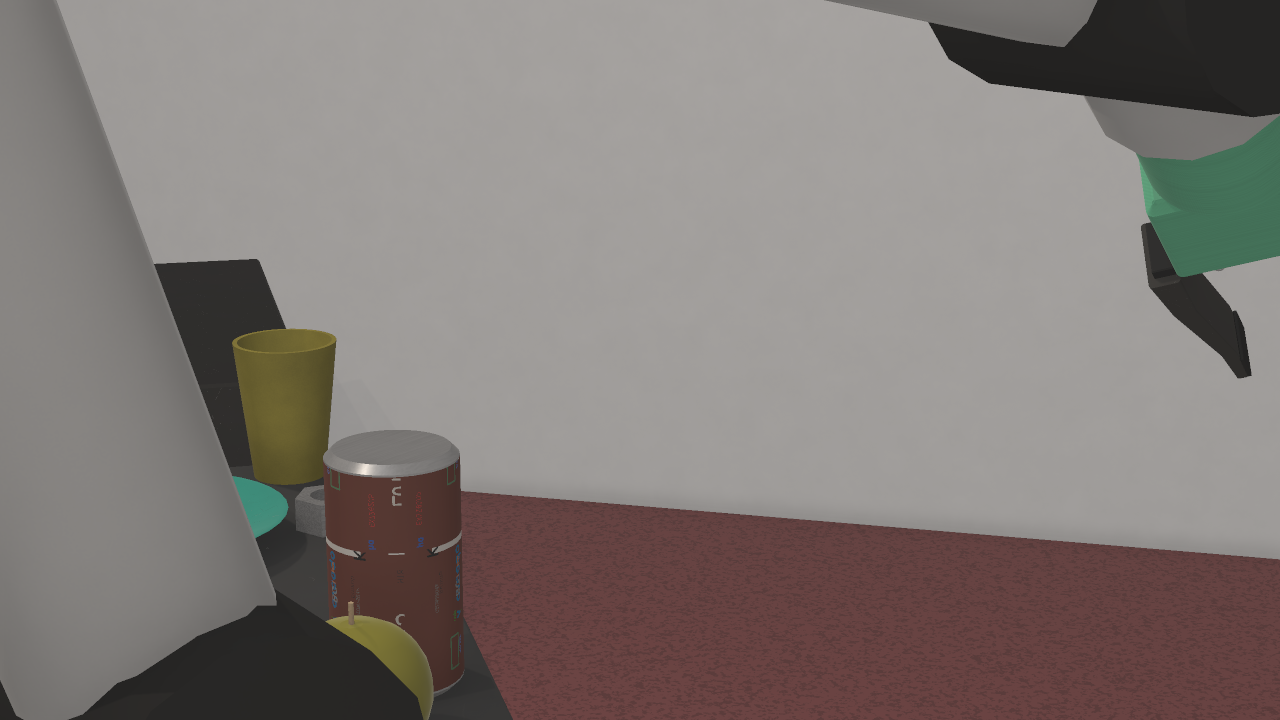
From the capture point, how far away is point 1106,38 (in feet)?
1.91

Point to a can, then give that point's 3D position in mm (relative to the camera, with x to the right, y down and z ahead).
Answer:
(399, 539), at (-114, 85, 932)

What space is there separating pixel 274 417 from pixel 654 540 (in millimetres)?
2362

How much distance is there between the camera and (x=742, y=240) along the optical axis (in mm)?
3609

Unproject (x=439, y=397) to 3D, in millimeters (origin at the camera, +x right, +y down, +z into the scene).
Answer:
(-391, 73, 3834)

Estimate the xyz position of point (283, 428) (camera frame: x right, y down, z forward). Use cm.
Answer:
(-23.1, 4.4, 127.2)

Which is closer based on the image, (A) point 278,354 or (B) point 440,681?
(B) point 440,681

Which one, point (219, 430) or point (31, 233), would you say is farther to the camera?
point (219, 430)

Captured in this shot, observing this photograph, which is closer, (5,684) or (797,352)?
(5,684)

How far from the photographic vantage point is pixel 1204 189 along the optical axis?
0.69m

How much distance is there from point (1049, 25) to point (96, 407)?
29.7 cm

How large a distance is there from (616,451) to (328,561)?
281.8 cm

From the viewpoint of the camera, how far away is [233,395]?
7.937 ft

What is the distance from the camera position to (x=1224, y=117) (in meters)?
0.64

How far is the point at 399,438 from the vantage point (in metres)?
0.97

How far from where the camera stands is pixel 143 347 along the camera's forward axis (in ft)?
1.59

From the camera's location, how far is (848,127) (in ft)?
11.52

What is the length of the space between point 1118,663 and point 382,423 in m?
1.54
